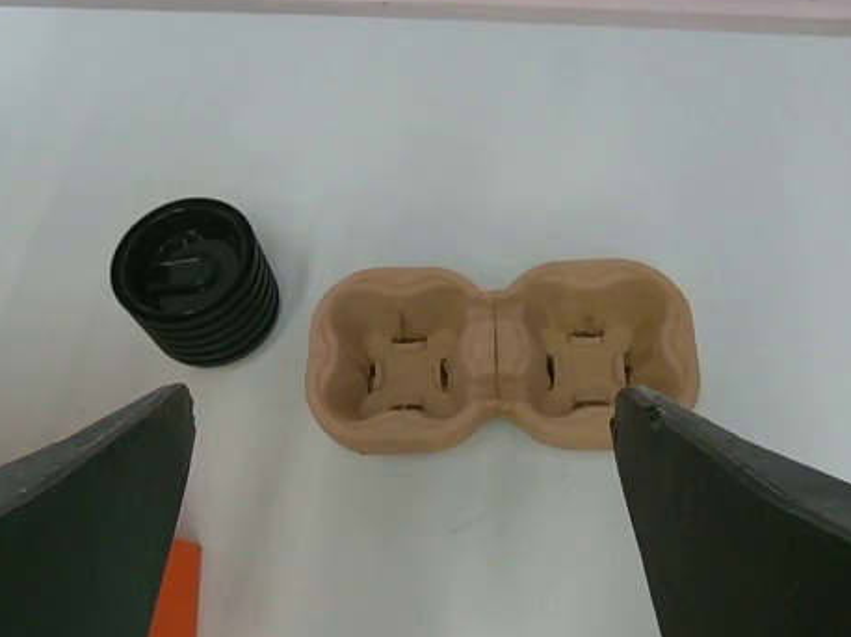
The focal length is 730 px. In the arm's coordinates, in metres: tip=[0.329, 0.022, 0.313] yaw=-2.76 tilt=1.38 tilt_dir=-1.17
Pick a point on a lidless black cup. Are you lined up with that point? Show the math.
Lidless black cup: pixel (194, 277)
Spot straight below the gripper: (467, 595)
Error right in the picture ≈ -0.156 m
Error up in the picture ≈ 0.178 m
Picture right, in the arm's axes = (cos(yaw), sin(yaw)) = (cos(-2.76), sin(-2.76)) = (-0.928, -0.372)
Picture up, in the arm's axes = (-sin(yaw), cos(yaw)) = (0.372, -0.928)
Move = error right × picture right + error up × picture up = -0.156 × (-0.928, -0.372) + 0.178 × (0.372, -0.928) = (0.211, -0.107) m
Target = tip + move = (0.329, 0.022) + (0.211, -0.107) = (0.540, -0.085) m
Distance to move = √(0.211² + (-0.107)²) = 0.237 m
Lined up (within 0.02 m)? 0.237 ≥ 0.02, so no
